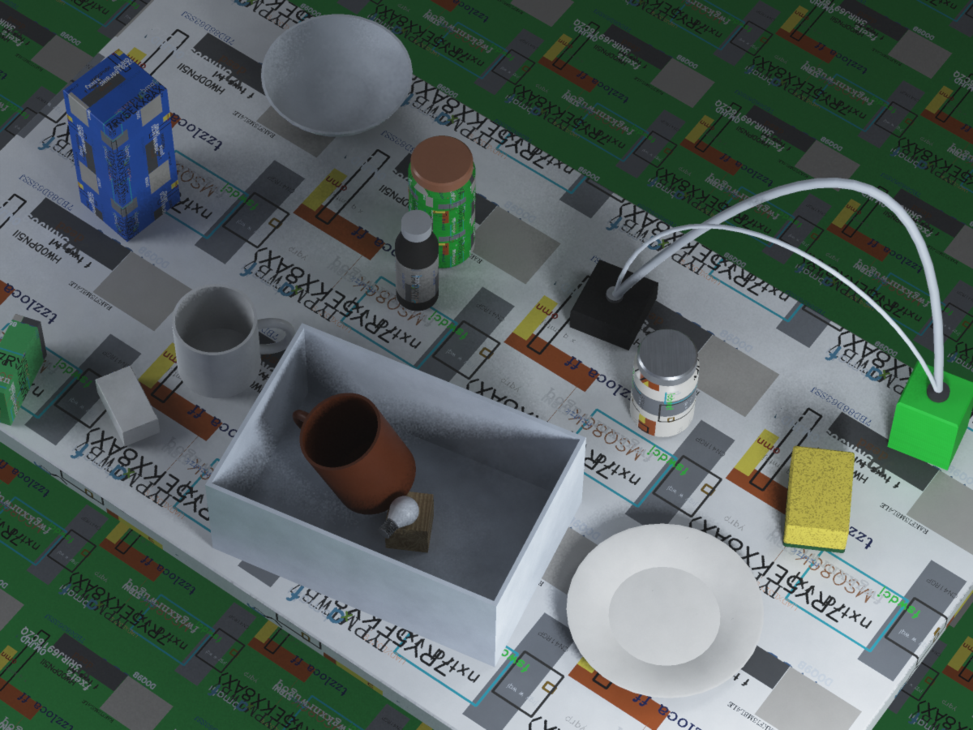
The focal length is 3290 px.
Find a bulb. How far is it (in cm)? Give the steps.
Position in the image: (400, 515)
Opposite edges: (393, 533), (410, 497)
Apparent size = sqrt((410 - 393)^2 + (533 - 497)^2) = 40 px
Physical size: about 3.8 cm
Depth = focal length * physical size / apparent size = 3290 * 3.8 / 40 = 312.6 cm
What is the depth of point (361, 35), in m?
3.474
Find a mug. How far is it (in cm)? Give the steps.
Position in the image: (221, 340)
Opposite edges: (190, 389), (249, 299)
Apparent size = sqrt((249 - 190)^2 + (389 - 299)^2) = 108 px
Physical size: about 10.8 cm
Depth = focal length * physical size / apparent size = 3290 * 10.8 / 108 = 329.0 cm
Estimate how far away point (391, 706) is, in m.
4.065
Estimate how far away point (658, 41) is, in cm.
462.7
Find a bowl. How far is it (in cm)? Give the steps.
Position in the image: (336, 75)
Opposite edges: (261, 75), (412, 75)
Apparent size = 412 - 261 = 151 px
Physical size: about 15.7 cm
Depth = focal length * physical size / apparent size = 3290 * 15.7 / 151 = 342.1 cm
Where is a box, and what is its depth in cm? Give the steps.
Position in the image: (127, 405)
Opposite edges: (111, 373), (143, 438)
Apparent size = sqrt((143 - 111)^2 + (438 - 373)^2) = 72 px
Physical size: about 7.4 cm
Depth = focal length * physical size / apparent size = 3290 * 7.4 / 72 = 338.1 cm
